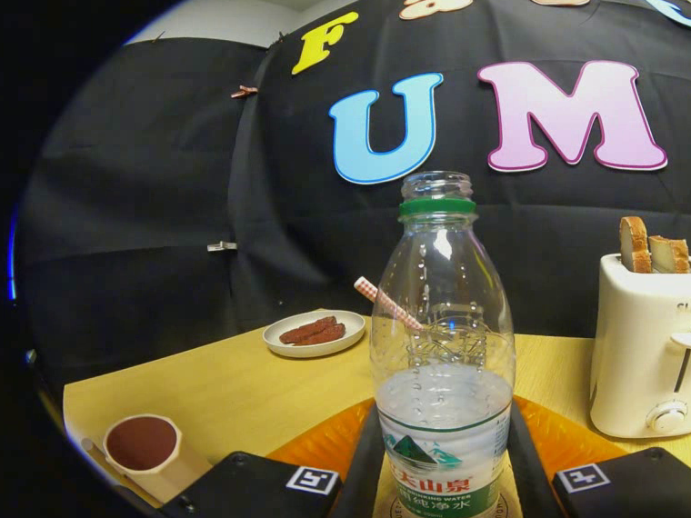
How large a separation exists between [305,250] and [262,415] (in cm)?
59.3

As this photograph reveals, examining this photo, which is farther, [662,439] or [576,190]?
[576,190]

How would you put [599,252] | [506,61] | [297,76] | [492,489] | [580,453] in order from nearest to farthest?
[580,453]
[492,489]
[599,252]
[506,61]
[297,76]

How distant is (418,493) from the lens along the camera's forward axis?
0.092 metres

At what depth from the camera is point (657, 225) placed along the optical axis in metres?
0.267

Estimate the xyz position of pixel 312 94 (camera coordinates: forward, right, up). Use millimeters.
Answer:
(802, -155, 582)

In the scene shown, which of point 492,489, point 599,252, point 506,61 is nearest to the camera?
point 492,489

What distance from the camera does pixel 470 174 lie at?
49.2 cm

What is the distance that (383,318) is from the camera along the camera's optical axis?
0.108 metres

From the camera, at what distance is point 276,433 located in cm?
26.2

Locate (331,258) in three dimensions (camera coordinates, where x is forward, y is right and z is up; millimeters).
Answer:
(768, -37, 2)

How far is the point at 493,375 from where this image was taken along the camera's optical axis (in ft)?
0.291

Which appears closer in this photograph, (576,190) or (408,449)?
(408,449)

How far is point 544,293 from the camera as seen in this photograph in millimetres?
416

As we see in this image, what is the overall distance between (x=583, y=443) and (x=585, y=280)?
42.9cm

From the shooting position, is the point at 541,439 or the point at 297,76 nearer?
the point at 541,439

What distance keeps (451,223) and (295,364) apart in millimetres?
428

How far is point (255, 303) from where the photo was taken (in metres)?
0.985

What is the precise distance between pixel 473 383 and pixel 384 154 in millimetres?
622

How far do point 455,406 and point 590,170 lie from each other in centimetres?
48.9

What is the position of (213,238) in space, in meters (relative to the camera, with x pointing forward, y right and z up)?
(0.977, -0.476, 0.087)

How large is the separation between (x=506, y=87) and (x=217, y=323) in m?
1.102

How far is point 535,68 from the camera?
1.233 feet
